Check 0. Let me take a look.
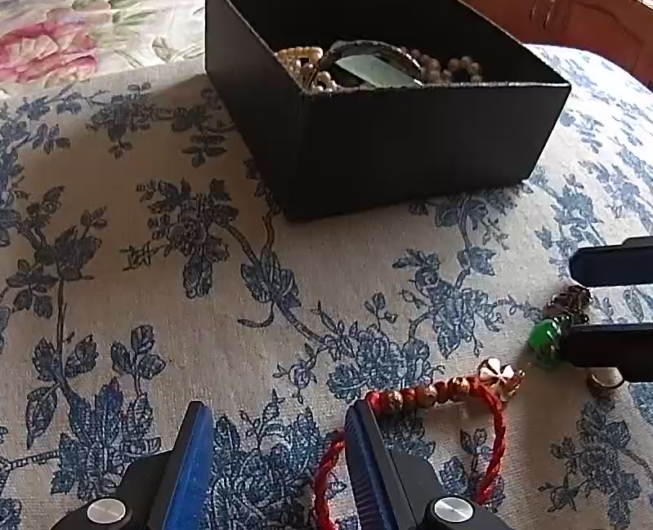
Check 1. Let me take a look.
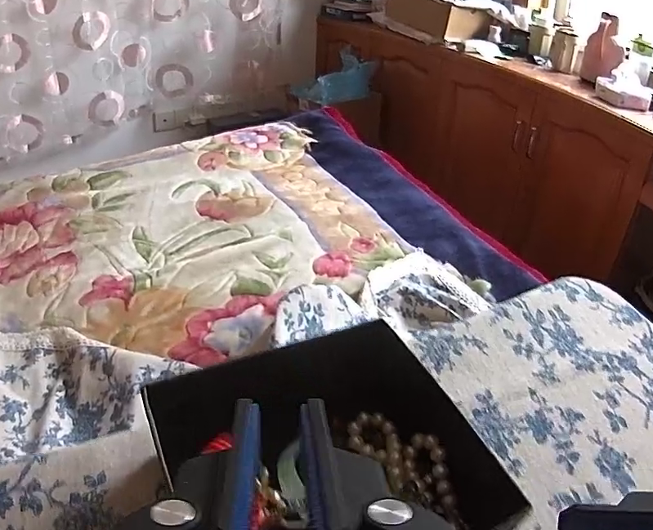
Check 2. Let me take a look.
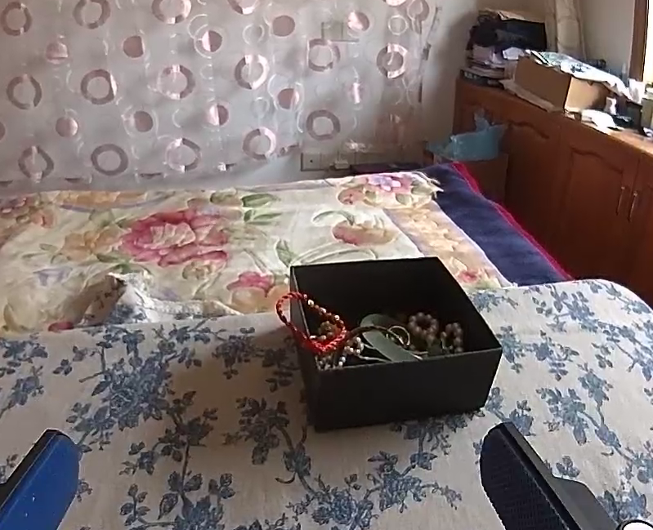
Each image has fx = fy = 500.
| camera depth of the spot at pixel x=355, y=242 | 119.7cm. |
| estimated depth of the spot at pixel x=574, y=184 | 162.3cm. |
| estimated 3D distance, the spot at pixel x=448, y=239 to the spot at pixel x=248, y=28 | 128.3cm. |
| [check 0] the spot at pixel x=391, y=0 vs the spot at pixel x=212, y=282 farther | The spot at pixel x=391, y=0. |
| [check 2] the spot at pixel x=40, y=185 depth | 192.2cm. |
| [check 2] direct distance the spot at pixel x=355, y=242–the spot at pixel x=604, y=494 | 95.4cm. |
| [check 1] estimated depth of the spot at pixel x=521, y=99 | 135.1cm. |
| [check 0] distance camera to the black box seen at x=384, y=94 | 15.4cm. |
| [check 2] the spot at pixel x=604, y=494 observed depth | 27.2cm. |
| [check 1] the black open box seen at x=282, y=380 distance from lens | 24.0cm. |
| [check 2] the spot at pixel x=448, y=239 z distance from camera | 123.1cm. |
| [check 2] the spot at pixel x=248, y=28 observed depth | 189.4cm. |
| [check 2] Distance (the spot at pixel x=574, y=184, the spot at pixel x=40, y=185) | 214.6cm. |
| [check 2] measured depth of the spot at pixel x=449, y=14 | 207.3cm. |
